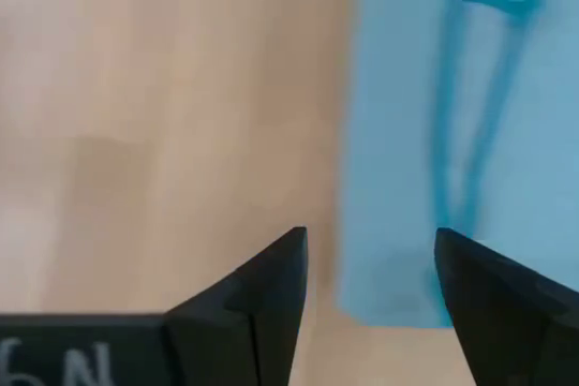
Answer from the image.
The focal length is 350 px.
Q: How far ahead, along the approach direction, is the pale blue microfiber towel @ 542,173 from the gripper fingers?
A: 3.3 inches
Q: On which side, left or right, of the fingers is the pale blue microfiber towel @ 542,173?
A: right
